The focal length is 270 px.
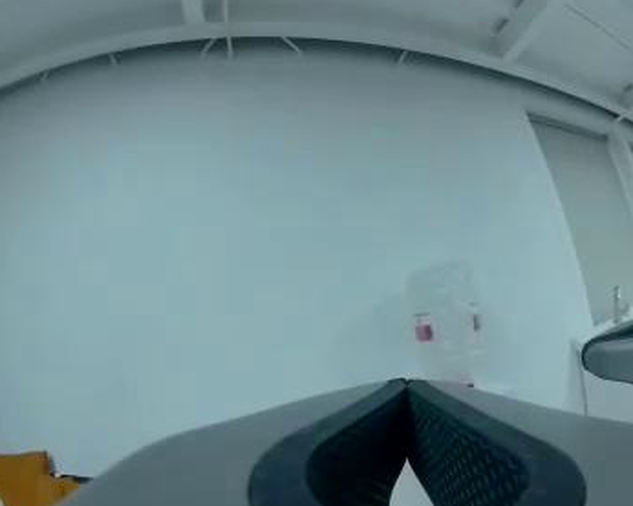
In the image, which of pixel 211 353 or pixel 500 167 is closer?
pixel 211 353

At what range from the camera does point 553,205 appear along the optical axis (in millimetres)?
1394

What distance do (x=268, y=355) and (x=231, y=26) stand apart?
1.753 metres

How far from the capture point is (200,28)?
135.4 centimetres

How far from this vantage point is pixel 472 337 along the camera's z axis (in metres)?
0.876

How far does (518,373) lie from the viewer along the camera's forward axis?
43.60 inches

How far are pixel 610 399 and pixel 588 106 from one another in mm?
2791

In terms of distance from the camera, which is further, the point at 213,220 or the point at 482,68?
the point at 482,68

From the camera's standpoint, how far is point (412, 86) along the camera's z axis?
1567mm

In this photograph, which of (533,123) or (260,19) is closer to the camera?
(260,19)

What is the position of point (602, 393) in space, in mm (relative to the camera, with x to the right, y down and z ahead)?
(1527, 839, 898)

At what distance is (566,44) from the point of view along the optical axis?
125.7 centimetres

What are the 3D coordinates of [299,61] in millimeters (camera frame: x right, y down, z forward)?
(-168, -1193, 1563)

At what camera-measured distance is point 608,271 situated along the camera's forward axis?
136.6 centimetres

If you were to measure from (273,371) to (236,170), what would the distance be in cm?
92.8

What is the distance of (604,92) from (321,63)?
280.2cm

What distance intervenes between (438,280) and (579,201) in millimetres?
1768

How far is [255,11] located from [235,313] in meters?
1.683

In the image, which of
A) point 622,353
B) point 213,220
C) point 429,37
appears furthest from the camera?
point 429,37

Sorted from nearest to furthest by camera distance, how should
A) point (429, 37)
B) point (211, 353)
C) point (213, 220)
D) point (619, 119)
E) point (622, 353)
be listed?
point (622, 353) < point (211, 353) < point (213, 220) < point (429, 37) < point (619, 119)

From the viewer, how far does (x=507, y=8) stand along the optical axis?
119.6 centimetres

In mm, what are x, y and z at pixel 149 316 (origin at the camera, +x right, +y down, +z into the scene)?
(-729, 268, 1161)

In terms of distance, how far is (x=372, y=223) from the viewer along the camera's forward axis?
4.266 feet
